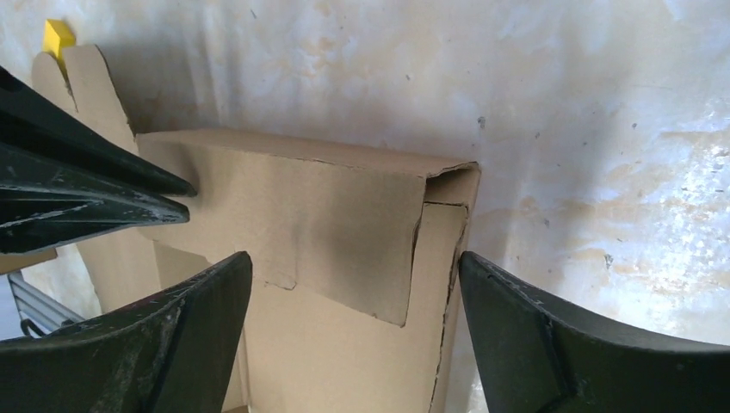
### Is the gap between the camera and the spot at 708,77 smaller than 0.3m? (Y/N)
Y

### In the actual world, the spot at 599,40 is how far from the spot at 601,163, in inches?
~1.9in

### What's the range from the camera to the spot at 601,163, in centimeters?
~15.8cm

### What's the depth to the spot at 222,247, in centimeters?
~19.2cm

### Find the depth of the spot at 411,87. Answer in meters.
~0.192m

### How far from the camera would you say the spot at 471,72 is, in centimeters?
~17.5cm

